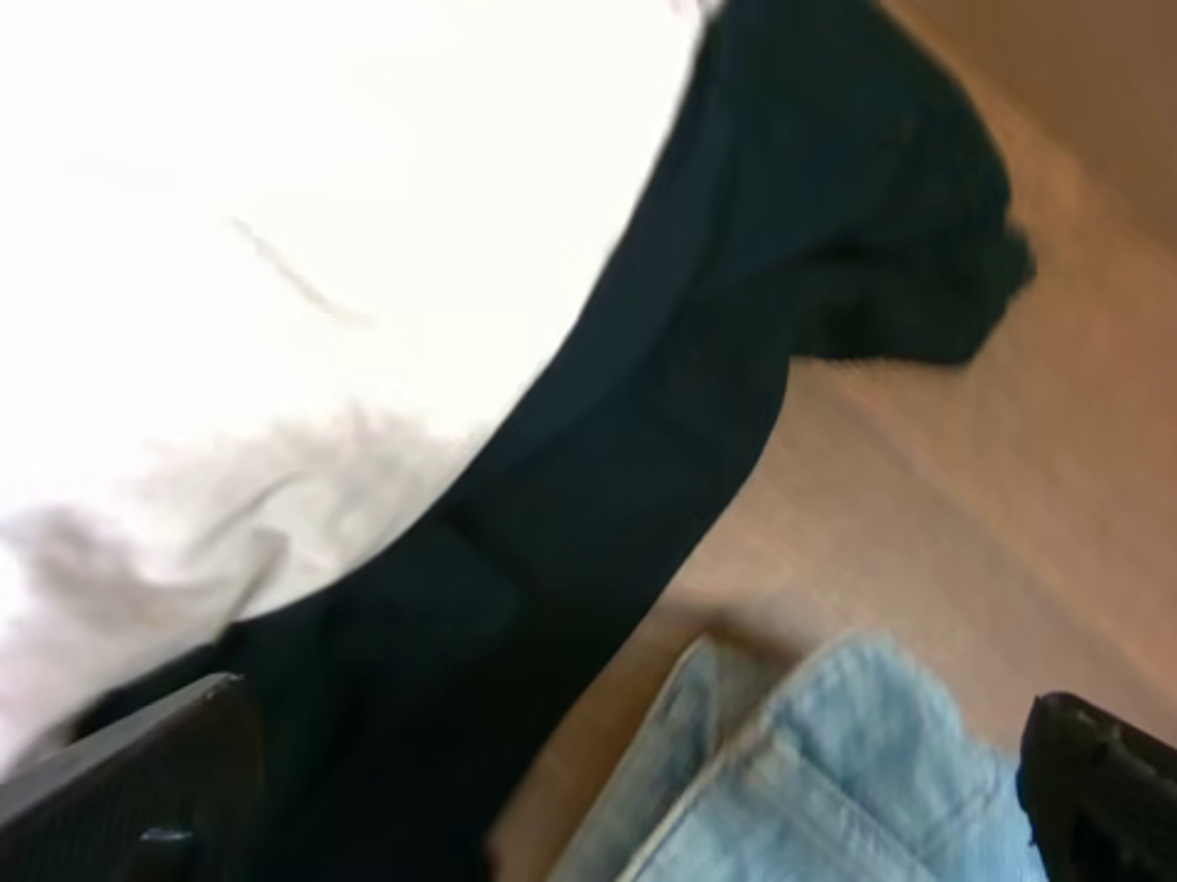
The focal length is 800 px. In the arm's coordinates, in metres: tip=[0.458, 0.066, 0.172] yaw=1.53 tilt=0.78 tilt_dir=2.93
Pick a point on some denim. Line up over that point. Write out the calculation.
Denim: pixel (805, 775)
Spot straight below the gripper: (556, 704)
Error right in the picture ≈ 0.082 m
Error up in the picture ≈ -0.022 m
Picture right, in the arm's axes = (cos(yaw), sin(yaw)) = (cos(1.53), sin(1.53)) = (0.041, 0.999)
Picture up, in the arm's axes = (-sin(yaw), cos(yaw)) = (-0.999, 0.041)
Move = error right × picture right + error up × picture up = 0.082 × (0.041, 0.999) + (-0.022) × (-0.999, 0.041) = (0.025, 0.081) m
Goal = tip + move = (0.458, 0.066) + (0.025, 0.081) = (0.483, 0.147) m
Distance to move = √(0.025² + 0.081²) = 0.085 m
Lined up to begin with (within 0.02 m)? 0.085 ≥ 0.02, so no
